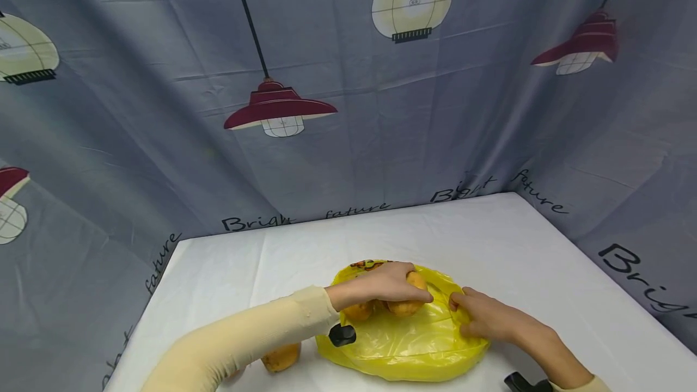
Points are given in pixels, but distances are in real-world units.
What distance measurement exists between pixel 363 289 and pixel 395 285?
0.180 feet

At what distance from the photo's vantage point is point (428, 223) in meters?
0.715

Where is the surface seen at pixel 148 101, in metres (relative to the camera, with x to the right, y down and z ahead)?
(-0.339, -0.185, 0.455)

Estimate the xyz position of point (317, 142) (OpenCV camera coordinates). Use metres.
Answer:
(-0.047, -0.121, 0.526)

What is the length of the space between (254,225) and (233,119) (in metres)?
0.365

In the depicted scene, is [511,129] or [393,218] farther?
[393,218]

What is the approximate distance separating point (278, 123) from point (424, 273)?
17.25 inches

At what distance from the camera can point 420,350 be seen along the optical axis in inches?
18.19

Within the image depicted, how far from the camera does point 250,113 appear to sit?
0.461 metres

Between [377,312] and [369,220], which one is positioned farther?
[369,220]

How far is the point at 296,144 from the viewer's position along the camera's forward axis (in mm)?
524

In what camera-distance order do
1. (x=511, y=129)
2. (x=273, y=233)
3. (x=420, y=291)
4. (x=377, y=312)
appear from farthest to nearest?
(x=273, y=233)
(x=511, y=129)
(x=377, y=312)
(x=420, y=291)

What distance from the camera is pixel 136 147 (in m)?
0.512

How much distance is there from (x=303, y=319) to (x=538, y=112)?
68.1 cm

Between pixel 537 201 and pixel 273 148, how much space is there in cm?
69.4

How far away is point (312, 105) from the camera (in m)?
0.465

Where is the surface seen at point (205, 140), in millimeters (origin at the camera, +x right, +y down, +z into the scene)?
(-267, -121, 510)

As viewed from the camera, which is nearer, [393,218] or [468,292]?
[468,292]

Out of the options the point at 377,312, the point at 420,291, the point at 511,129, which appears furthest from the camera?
the point at 511,129

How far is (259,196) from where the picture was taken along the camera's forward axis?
2.114 ft

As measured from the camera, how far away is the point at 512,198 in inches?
29.73

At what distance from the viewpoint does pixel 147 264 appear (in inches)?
24.06

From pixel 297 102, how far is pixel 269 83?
0.053 meters
